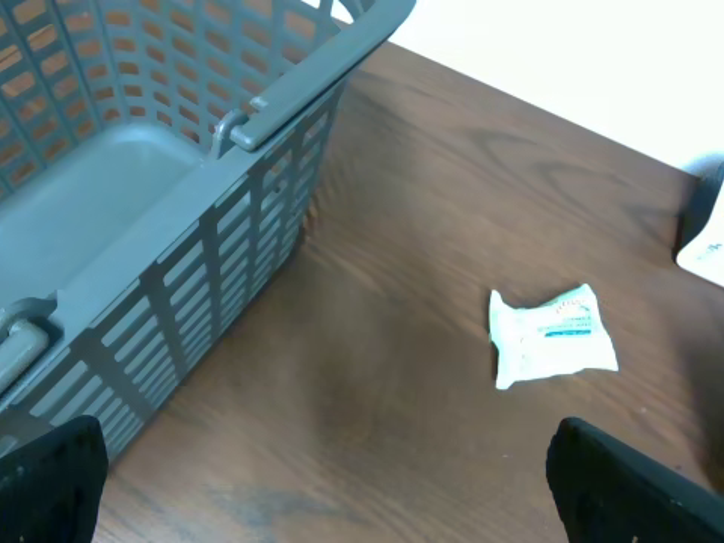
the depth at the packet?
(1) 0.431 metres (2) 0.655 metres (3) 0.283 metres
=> (1)
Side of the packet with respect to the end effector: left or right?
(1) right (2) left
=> (1)
